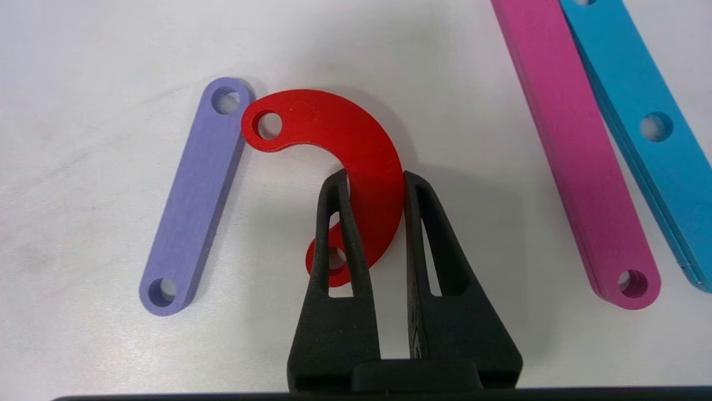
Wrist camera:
What's the distance from my viewpoint to the pink bar @ (573, 150)? 119 mm.
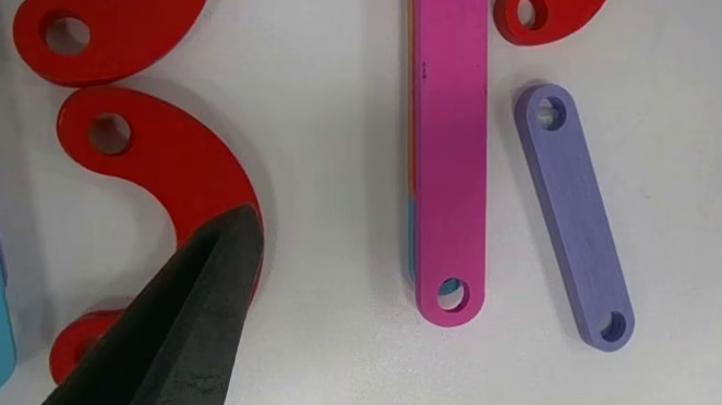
What's the distance from my viewpoint to the short purple bar @ (577, 213)? 206 mm.
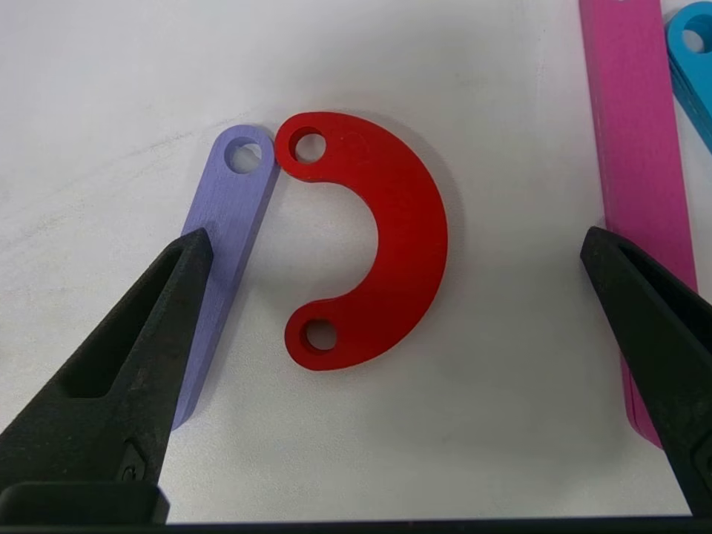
What's the distance from my viewpoint to the purple bar @ (225, 245)? 129 mm.
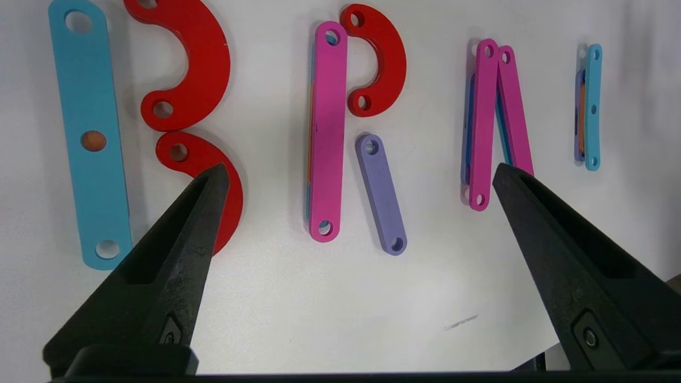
What's the distance from my viewpoint to the red arcs @ (197, 68)? 172 mm.
